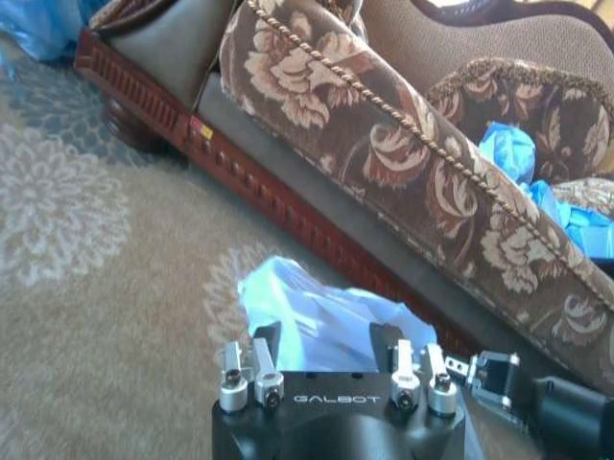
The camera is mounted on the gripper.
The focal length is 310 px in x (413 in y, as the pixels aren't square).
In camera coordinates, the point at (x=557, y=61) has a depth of 1427mm.
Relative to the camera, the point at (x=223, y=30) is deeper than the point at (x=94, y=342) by 191mm.
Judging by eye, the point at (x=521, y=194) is 766mm from the camera.
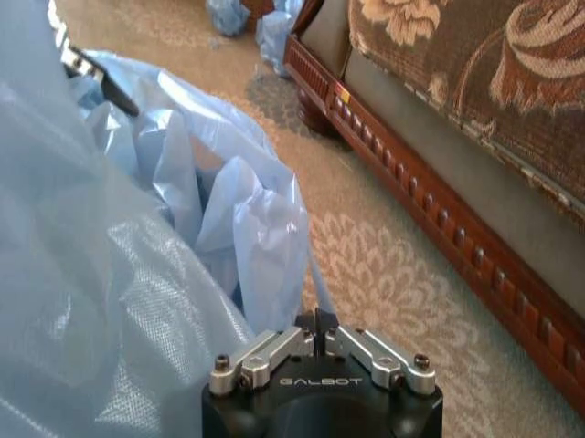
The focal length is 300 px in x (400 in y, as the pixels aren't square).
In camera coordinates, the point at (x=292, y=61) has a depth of 899mm.
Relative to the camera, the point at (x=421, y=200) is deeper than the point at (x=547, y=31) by 237mm.
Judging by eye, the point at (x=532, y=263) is 452mm from the camera.
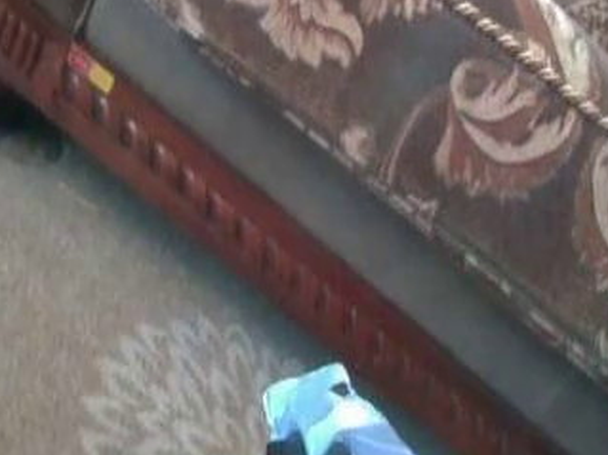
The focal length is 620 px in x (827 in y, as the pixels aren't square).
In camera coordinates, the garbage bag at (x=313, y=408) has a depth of 204mm.
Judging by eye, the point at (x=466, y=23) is 615mm from the camera.
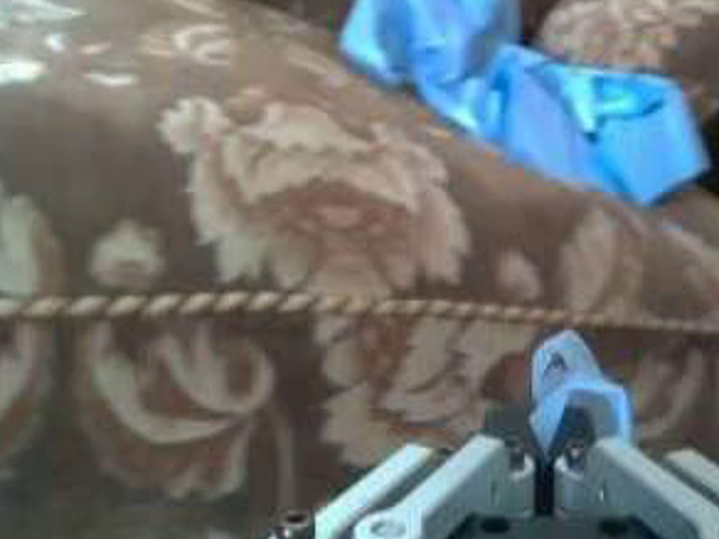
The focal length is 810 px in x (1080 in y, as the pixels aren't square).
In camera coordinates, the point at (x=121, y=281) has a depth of 591mm.
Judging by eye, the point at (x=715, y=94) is 975mm from the camera.
